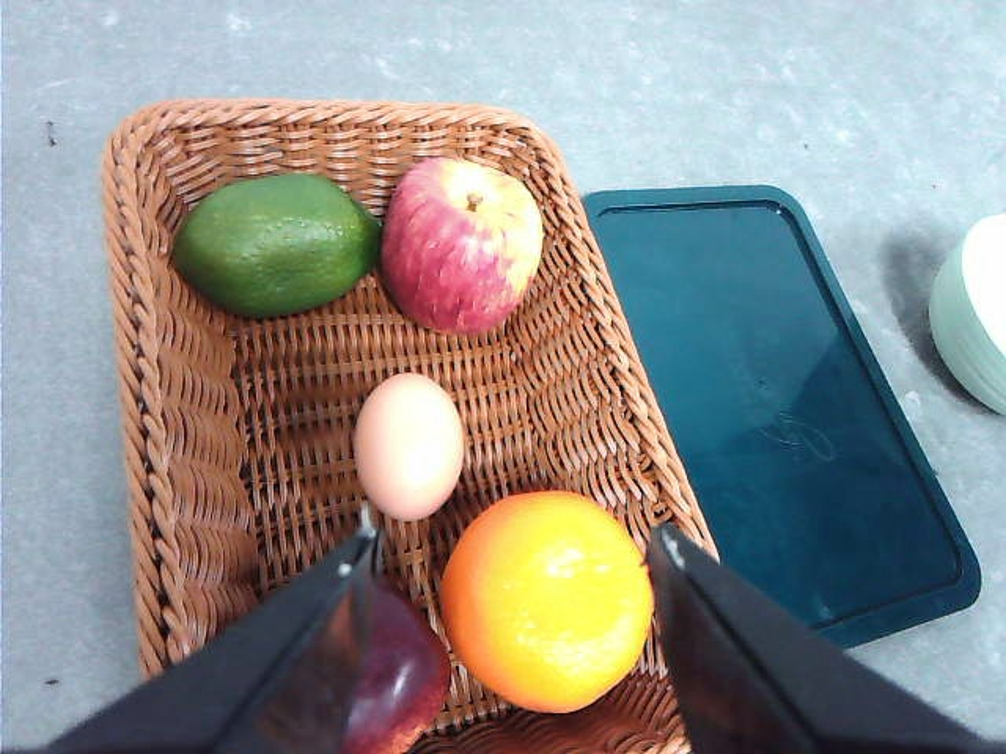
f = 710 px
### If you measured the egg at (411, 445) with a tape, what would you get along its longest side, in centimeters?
6.1cm

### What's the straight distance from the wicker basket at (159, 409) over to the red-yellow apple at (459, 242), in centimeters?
12.7cm

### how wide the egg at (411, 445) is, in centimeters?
4.3cm

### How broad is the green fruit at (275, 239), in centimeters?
5.7cm

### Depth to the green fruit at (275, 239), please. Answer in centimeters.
28.6cm

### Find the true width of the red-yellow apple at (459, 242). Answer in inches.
2.7in

